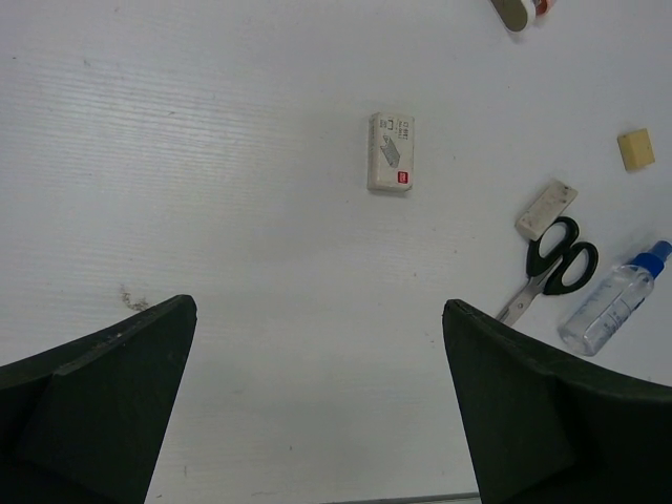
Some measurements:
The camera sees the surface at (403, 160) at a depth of 29.7 cm.
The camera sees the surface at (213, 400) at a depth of 27.8 cm.
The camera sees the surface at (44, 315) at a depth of 25.2 cm.
